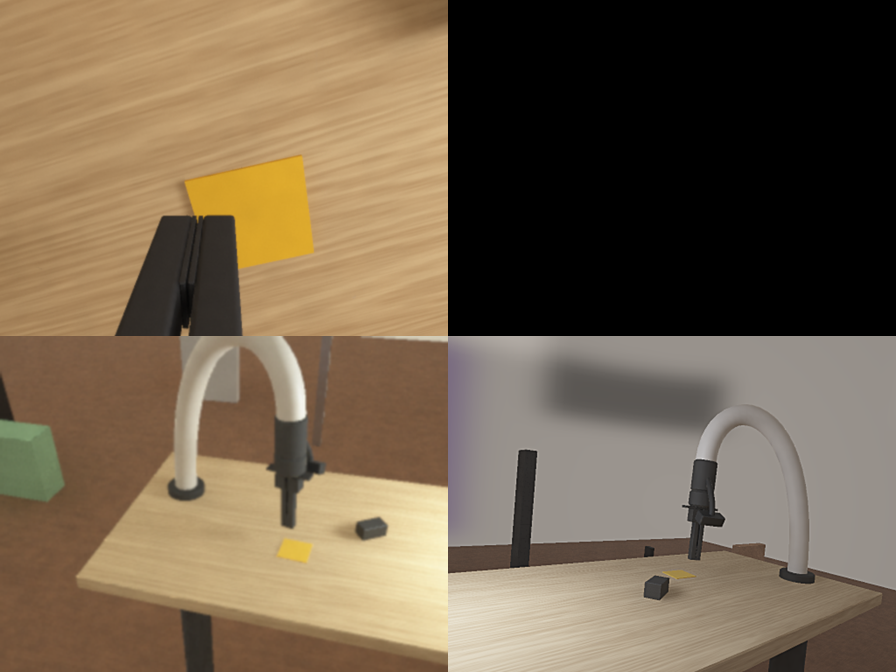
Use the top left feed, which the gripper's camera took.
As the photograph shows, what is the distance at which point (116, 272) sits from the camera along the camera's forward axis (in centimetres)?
16.5

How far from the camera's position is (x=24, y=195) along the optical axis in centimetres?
14.7

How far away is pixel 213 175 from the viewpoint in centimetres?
14.5

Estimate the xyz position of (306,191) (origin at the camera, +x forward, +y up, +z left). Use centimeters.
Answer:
(14.9, -1.3, -4.3)

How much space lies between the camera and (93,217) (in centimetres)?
15.3

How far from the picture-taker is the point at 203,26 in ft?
0.409

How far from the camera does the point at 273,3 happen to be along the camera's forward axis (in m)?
0.122

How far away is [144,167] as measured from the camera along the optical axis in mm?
144

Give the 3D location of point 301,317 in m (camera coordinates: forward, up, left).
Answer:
(0.182, -0.099, -0.051)

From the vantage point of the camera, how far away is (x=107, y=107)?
134 millimetres

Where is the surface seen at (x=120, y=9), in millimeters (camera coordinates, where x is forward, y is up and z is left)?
(122, 63, 42)

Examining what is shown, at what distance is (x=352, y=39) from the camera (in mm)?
128
